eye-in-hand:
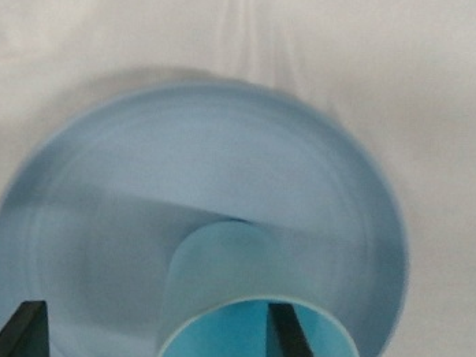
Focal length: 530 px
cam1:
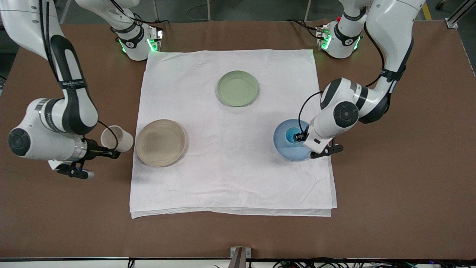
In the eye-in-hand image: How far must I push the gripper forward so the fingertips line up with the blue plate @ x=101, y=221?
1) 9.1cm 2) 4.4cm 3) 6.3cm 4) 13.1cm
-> 1)
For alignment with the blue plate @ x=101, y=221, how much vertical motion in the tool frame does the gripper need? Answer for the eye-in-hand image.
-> Up 1.8cm
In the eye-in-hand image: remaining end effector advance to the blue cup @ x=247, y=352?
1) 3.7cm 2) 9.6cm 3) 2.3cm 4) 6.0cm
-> 4)
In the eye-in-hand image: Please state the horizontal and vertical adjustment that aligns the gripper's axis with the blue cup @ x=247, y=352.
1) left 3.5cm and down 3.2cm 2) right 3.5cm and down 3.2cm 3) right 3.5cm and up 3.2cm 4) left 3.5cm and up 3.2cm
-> 2)
